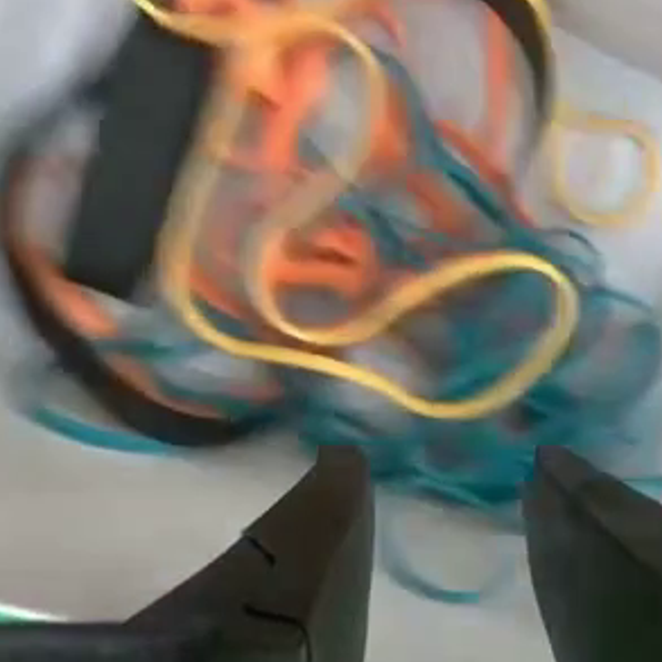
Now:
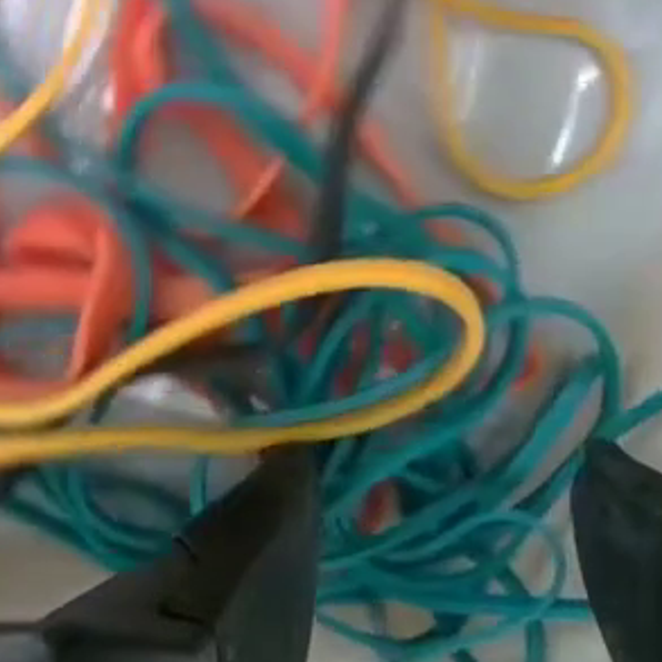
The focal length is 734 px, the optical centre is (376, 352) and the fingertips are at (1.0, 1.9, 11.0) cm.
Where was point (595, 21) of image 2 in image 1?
[642, 123]
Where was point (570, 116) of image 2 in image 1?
[630, 178]
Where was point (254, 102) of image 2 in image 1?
[453, 168]
